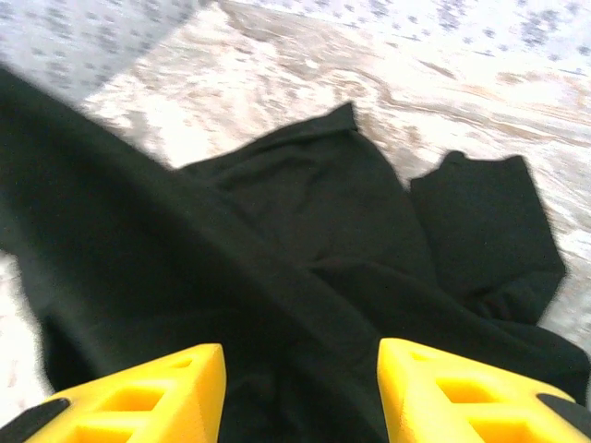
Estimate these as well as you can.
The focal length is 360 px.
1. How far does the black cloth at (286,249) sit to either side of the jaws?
left by 0.010 metres
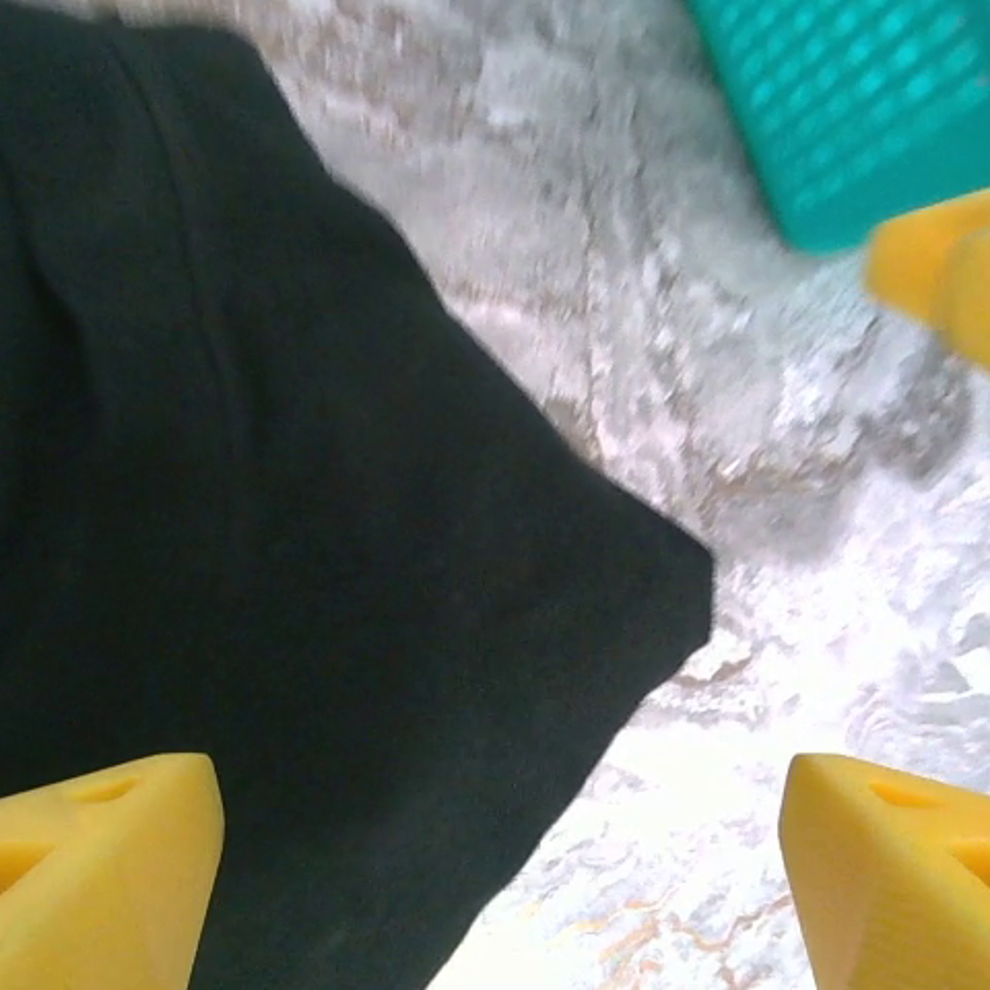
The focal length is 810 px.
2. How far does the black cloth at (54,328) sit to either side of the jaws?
left by 0.082 metres
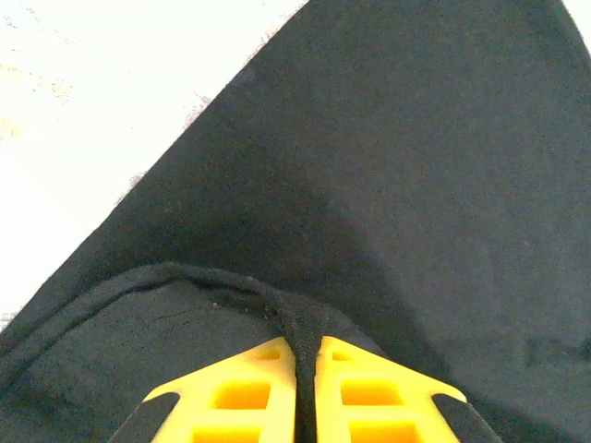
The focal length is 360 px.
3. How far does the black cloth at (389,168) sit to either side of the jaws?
right by 0.042 metres
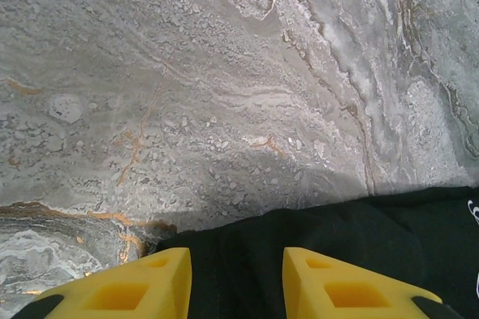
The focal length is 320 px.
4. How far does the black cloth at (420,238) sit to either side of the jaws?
right by 0.116 metres
